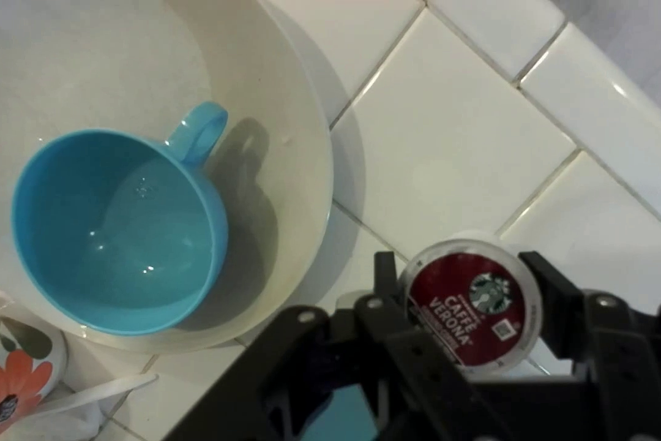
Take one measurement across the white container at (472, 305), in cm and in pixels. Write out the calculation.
Physical span ≈ 5.0 cm
Edges: (430, 247), (526, 357)
Span in the image = √((526 - 430)² + (357 - 247)²) = 146 px
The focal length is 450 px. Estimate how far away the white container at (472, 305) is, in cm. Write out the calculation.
Distance from the camera = focal length · physical span / span in the image = 450 · 5.0 / 146 = 15.4 cm
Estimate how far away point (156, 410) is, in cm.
30.9
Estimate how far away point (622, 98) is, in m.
0.231
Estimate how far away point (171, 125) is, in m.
0.248
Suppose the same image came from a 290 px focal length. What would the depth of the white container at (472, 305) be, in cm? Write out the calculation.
Distance from the camera = focal length · physical span / span in the image = 290 · 5.0 / 146 = 9.9 cm
